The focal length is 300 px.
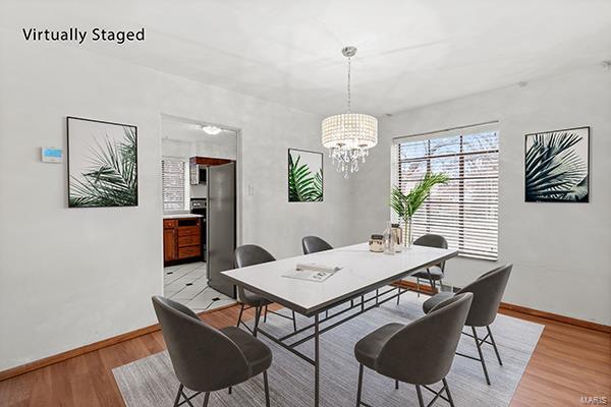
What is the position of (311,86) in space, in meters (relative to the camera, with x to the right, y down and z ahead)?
(0.06, -1.32, 3.37)

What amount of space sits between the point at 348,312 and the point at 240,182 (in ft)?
6.50

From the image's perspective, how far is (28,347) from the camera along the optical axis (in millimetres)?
2281

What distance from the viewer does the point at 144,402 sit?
1.91 metres

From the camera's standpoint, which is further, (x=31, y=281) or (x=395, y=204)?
(x=395, y=204)

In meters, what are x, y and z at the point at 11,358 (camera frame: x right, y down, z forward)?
(-2.19, 1.16, 2.22)

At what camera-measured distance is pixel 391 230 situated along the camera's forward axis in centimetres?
285

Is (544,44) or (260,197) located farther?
(260,197)

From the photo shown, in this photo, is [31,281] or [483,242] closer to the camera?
[31,281]

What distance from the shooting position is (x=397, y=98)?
3760 mm

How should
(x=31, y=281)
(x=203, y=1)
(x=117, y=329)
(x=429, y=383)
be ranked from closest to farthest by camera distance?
(x=429, y=383) → (x=203, y=1) → (x=31, y=281) → (x=117, y=329)

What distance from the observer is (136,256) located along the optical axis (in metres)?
2.84

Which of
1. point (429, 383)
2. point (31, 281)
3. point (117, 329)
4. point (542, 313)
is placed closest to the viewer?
point (429, 383)

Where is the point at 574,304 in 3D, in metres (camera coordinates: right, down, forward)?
(2.76, 1.04, 3.04)

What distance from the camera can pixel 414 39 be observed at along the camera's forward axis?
234cm

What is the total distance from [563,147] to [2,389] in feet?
17.1

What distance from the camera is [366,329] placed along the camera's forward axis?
297 centimetres

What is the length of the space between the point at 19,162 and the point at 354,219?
13.5ft

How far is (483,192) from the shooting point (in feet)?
12.2

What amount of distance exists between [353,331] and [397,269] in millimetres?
1072

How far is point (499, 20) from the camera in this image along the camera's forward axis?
2107mm

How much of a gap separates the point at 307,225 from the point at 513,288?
2.65 m

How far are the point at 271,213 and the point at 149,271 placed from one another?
1.58 meters
